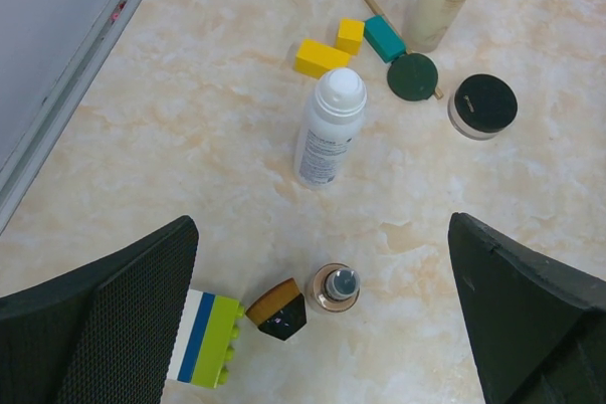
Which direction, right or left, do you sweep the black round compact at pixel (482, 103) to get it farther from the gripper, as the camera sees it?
Right

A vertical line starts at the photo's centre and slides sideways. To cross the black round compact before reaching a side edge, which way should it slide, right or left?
Right

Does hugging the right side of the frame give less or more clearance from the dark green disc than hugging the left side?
Less

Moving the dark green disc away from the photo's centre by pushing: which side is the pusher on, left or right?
Left

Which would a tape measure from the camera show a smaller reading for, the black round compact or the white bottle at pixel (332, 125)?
The white bottle

